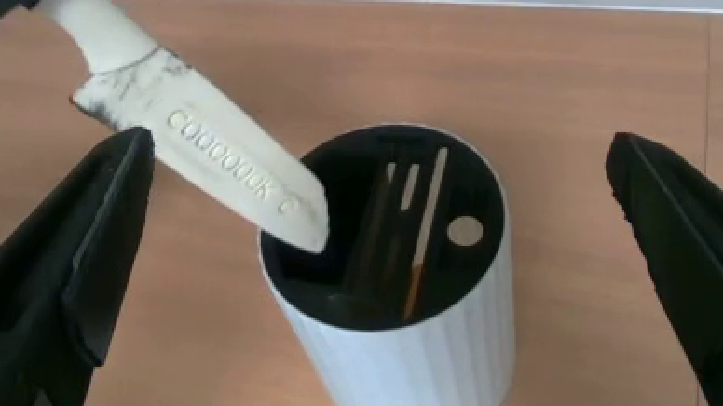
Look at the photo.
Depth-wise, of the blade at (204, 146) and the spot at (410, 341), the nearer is the blade at (204, 146).
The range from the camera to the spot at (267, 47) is 83.2 cm.
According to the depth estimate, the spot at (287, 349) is 54.1 cm from the camera.
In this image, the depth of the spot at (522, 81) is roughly 68.4 cm.
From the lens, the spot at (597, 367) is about 48.1 cm away.
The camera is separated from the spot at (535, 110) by 65.2 cm.
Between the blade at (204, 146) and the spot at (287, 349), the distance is 31.2 cm.
